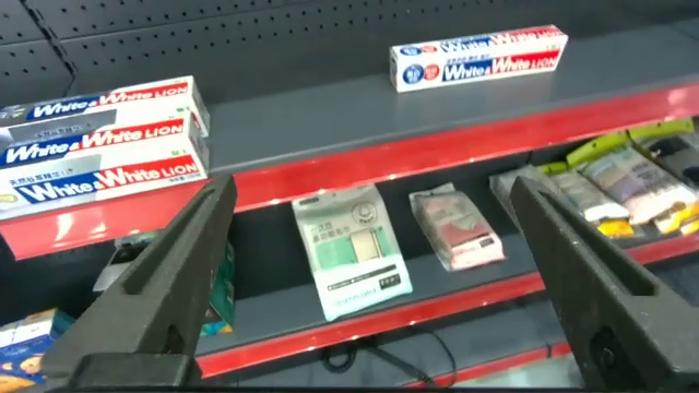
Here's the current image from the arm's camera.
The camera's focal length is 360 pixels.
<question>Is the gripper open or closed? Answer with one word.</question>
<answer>Open</answer>
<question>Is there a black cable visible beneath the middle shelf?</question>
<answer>Yes, a black cable is visible beneath the middle shelf.</answer>
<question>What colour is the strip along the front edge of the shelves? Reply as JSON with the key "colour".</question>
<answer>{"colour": "red"}</answer>
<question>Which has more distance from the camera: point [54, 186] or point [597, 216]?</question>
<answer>point [597, 216]</answer>
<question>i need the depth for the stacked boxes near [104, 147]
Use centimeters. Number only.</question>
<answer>29.6</answer>
